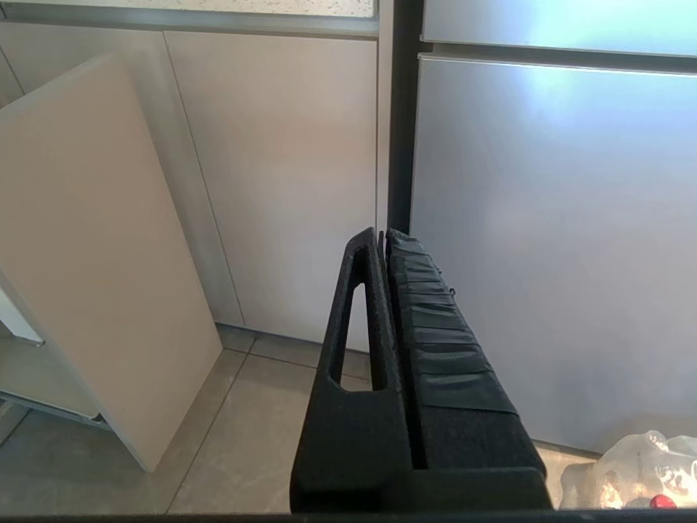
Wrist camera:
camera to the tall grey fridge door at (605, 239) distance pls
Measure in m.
Somewhere near 0.584 metres.

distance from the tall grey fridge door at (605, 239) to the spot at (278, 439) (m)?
About 0.722 metres apart.

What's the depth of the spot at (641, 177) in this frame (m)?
The depth is 0.523 metres.

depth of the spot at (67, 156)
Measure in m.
0.552 metres, roughly.

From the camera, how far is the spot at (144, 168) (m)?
Its depth is about 0.671 metres.

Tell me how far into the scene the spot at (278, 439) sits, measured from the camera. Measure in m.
It's about 0.962 metres away.

